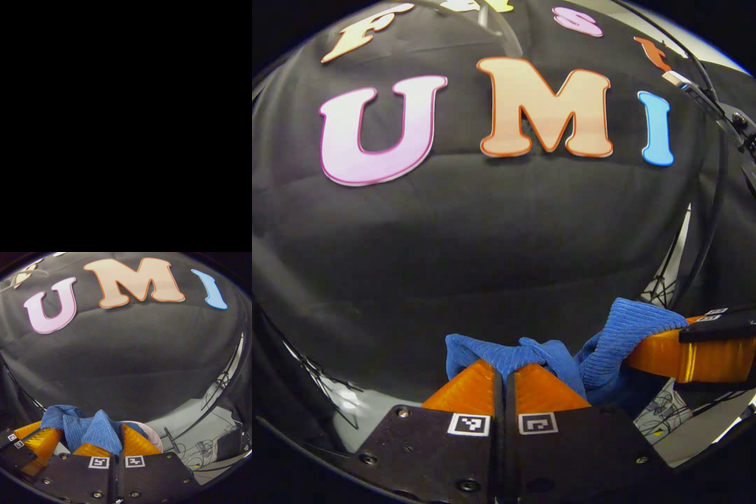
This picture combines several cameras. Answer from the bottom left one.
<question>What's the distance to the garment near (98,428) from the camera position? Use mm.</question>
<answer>It's about 108 millimeters away.</answer>
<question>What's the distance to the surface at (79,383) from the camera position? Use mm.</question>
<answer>It's about 536 millimeters away.</answer>
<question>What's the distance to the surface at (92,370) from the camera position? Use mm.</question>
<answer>It's about 503 millimeters away.</answer>
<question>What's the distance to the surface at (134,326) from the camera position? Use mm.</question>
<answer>It's about 403 millimeters away.</answer>
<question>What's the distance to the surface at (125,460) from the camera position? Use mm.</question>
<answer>It's about 60 millimeters away.</answer>
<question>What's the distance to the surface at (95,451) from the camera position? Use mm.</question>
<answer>It's about 76 millimeters away.</answer>
